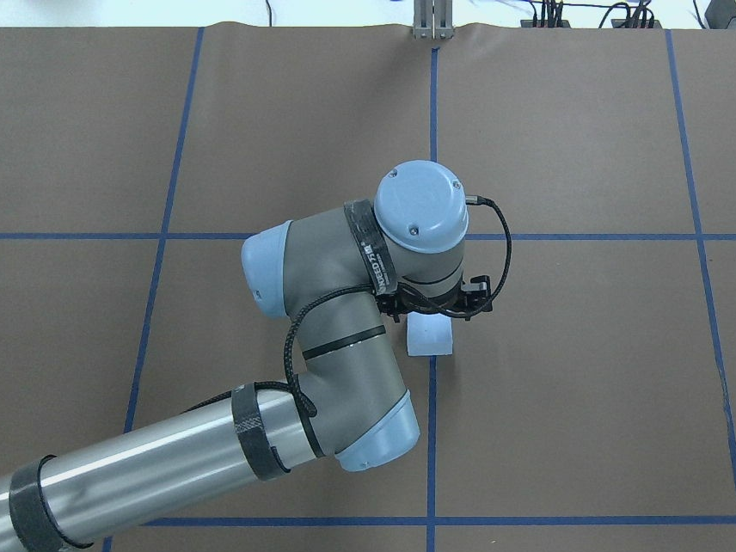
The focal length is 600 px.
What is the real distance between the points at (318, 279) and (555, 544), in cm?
47.7
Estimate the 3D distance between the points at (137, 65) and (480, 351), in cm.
75.0
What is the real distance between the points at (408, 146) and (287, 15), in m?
0.47
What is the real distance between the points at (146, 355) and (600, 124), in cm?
77.0
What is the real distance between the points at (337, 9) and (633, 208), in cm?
72.5
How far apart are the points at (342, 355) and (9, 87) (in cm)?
89.3
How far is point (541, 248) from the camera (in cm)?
89.5
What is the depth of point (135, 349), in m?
0.83
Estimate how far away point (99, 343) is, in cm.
83.3
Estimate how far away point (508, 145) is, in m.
0.96
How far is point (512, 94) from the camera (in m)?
0.99
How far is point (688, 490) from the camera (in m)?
0.77
